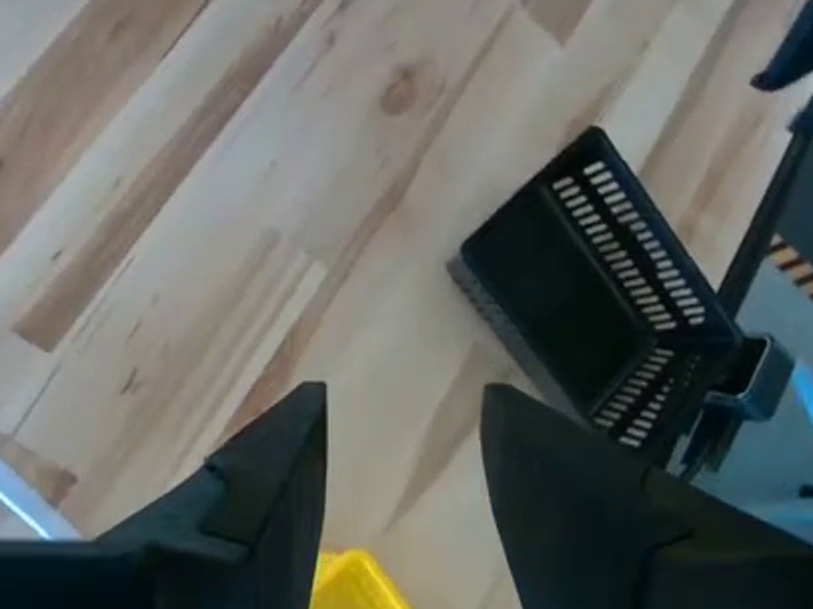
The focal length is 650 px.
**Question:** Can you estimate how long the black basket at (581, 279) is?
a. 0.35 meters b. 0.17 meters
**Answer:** b

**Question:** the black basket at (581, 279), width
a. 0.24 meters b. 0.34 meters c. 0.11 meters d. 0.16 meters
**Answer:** c

